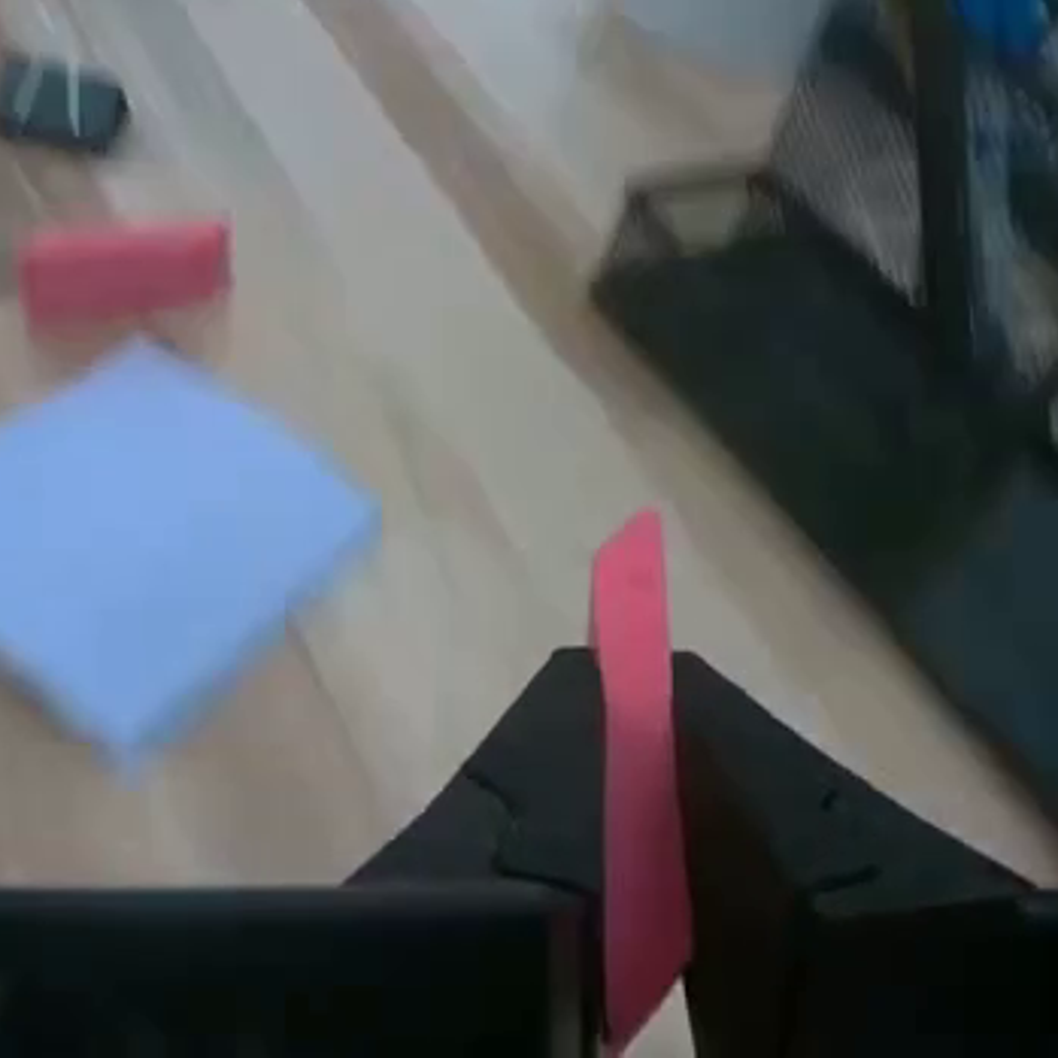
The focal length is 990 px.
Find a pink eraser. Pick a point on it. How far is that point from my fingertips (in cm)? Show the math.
Where the fingertips would meet: at (626, 685), depth ≈ 10.9 cm
Pink eraser: at (107, 271), depth ≈ 23.2 cm
Forward = object depth - fingertip depth = 23.2 - 10.9 = 12.3 cm
Right of the fingertips ≈ -11.1 cm
Down from the fingertips ≈ -7.7 cm
Distance = √(forward² + right² + down²) = √(12.3² + (-11.1)² + (-7.7)²) = 18.3 cm
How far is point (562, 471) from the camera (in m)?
0.248
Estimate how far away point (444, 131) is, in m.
0.325
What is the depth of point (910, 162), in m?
0.261
